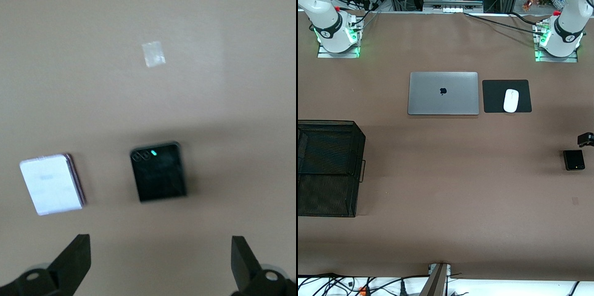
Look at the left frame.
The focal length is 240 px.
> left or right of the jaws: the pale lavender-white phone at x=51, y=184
left
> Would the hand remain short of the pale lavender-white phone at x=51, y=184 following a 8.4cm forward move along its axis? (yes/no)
Yes.
